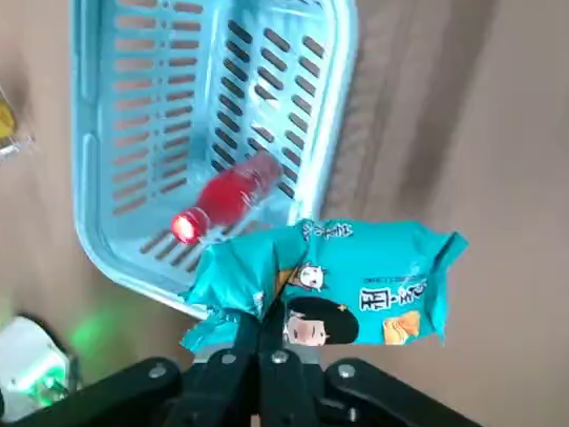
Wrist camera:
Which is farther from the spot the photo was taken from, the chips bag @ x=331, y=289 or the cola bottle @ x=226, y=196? the cola bottle
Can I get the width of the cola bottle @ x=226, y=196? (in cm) 5.1 cm
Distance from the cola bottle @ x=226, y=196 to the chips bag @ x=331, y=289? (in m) 0.259 m
